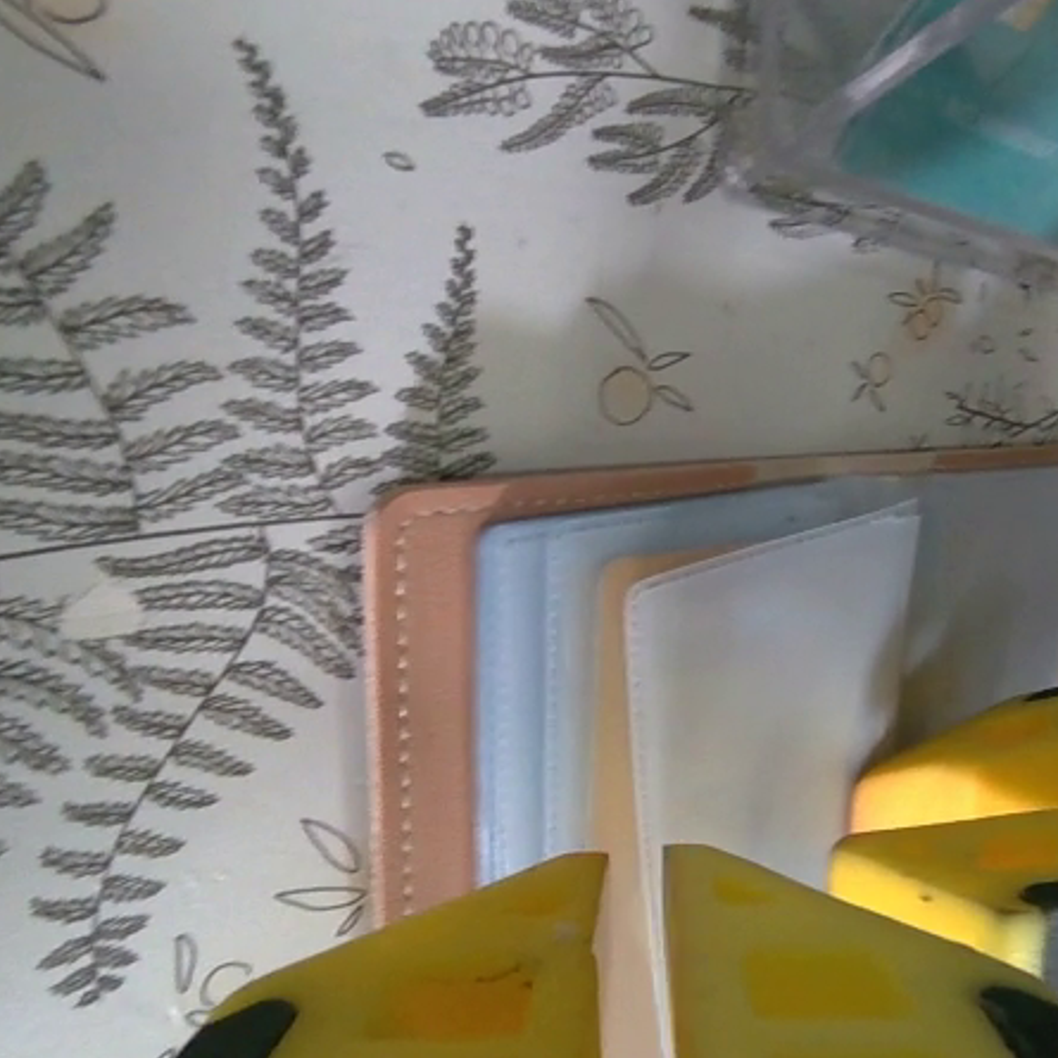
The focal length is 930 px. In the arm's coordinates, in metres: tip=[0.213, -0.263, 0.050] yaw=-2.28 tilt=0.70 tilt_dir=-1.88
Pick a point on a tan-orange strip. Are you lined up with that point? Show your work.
Tan-orange strip: at (609, 697)
Spot straight below the gripper: (483, 786)
Gap right in the picture ≈ 0.019 m
Gap up in the picture ≈ 0.007 m
Picture right, in the arm's axes = (cos(yaw), sin(yaw)) = (cos(-2.28), sin(-2.28)) = (-0.651, -0.759)
Picture up, in the arm's axes = (-sin(yaw), cos(yaw)) = (0.759, -0.651)
Move = gap right × picture right + gap up × picture up = 0.019 × (-0.651, -0.759) + 0.007 × (0.759, -0.651) = (-0.007, -0.019) m
Target = tip + move = (0.213, -0.263) + (-0.007, -0.019) = (0.206, -0.282) m
Distance to move = √((-0.007)² + (-0.019)²) = 0.02025 m
Lined up (within 0.02 m)? 0.02025 ≥ 0.02, so no
